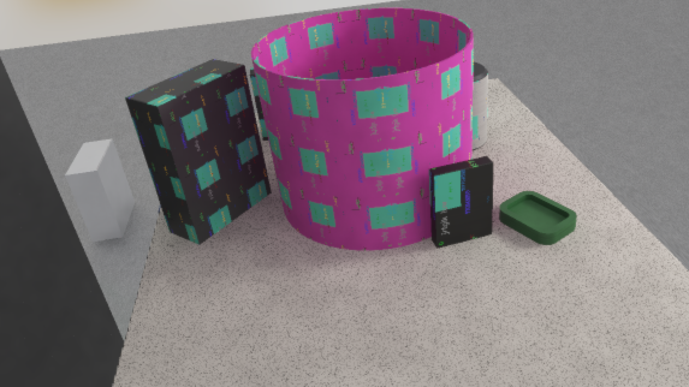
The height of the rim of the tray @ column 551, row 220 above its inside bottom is 8 mm.
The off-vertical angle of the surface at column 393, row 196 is 1°.
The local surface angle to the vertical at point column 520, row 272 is 90°.
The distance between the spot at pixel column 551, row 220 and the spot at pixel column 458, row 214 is 112 mm.
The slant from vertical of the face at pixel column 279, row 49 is 0°.
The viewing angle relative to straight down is 57°.
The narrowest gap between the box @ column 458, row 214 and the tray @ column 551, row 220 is 20 mm.
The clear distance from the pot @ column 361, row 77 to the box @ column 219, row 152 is 17 mm.
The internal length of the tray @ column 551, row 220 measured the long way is 61 mm.
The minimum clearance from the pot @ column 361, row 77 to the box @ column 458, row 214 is 5 mm.
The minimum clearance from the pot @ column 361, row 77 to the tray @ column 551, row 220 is 41 mm.
